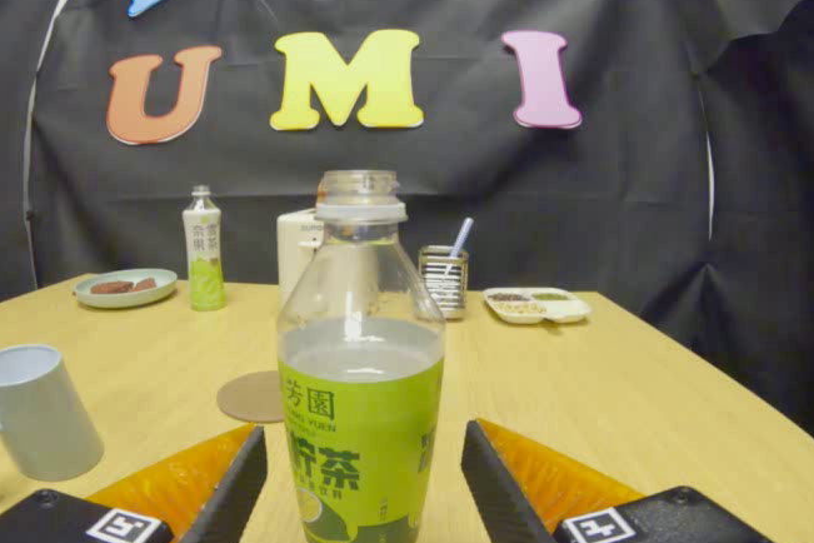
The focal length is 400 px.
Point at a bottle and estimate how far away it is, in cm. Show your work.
Location: (360, 325)
Edges: (280, 372), (442, 372)
Size in pixels = 442 - 280 = 162 px
Physical size ≈ 5.4 cm
Distance = focal length * physical size / size in pixels = 400 * 5.4 / 162 = 13.3 cm
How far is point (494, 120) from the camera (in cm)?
76.0
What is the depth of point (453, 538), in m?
0.175
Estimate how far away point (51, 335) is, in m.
0.457
